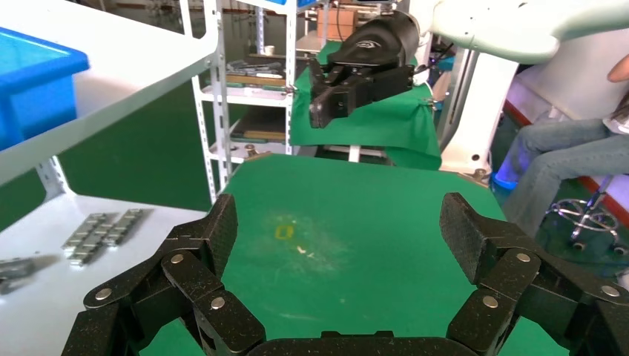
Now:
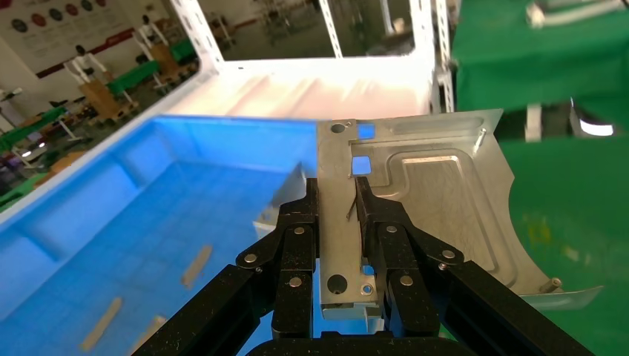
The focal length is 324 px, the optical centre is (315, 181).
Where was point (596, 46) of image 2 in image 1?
[397, 107]
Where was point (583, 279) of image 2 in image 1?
[299, 270]
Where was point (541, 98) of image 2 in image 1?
[359, 141]
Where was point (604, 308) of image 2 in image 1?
[302, 293]
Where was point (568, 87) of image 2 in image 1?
[377, 135]
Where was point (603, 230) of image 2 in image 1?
[333, 233]
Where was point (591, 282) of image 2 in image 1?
[304, 272]
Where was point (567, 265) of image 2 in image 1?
[294, 258]
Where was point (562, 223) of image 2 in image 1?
[307, 225]
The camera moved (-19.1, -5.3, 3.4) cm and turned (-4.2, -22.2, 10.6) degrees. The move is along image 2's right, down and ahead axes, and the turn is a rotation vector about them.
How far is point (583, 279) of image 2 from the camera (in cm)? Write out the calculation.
In image 1: (299, 270)
Lens distortion: small
Without the rotation = (299, 270) rotated by (4.2, 22.2, -10.6) degrees = (443, 239)
Shift in x = 443 − 583 = -140 px
Pixels from centre = 443 − 315 = 128 px
Depth = (focal length × move right − pixels from centre × move ahead) ÷ shift = (324 × (-19.1) − 128 × 3.4) ÷ (-140) = (-6188.4 − 435.2) ÷ (-140) = -6623.6 ÷ (-140) = 47.3 cm
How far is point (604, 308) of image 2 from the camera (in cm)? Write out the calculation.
In image 1: (302, 293)
Lens distortion: small
Without the rotation = (302, 293) rotated by (4.2, 22.2, -10.6) degrees = (451, 263)
Shift in x = 451 − 604 = -153 px
Pixels from centre = 451 − 315 = 136 px
Depth = (focal length × move right − pixels from centre × move ahead) ÷ shift = (324 × (-19.1) − 136 × 3.4) ÷ (-153) = (-6188.4 − 462.4) ÷ (-153) = -6650.8 ÷ (-153) = 43.5 cm
